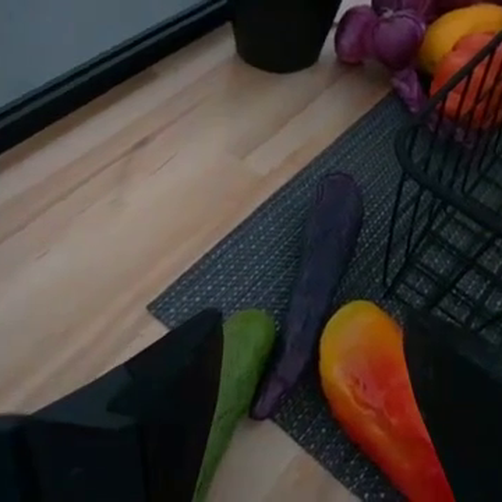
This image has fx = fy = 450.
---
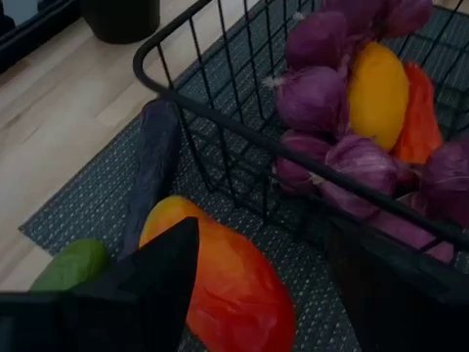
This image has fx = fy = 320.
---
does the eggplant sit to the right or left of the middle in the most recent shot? left
